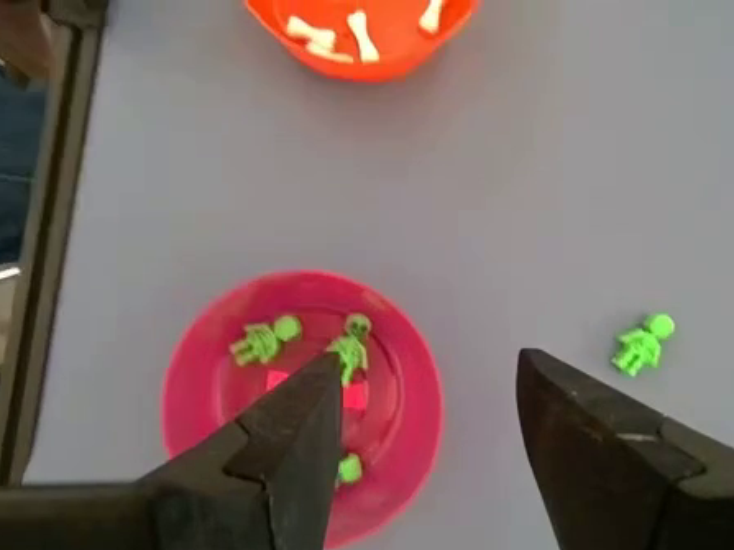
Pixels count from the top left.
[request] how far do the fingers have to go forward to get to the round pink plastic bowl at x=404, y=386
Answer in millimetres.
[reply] 131
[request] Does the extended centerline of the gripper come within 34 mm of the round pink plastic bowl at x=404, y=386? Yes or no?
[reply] No
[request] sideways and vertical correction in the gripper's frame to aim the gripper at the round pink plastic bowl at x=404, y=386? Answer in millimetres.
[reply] right 3 / down 78
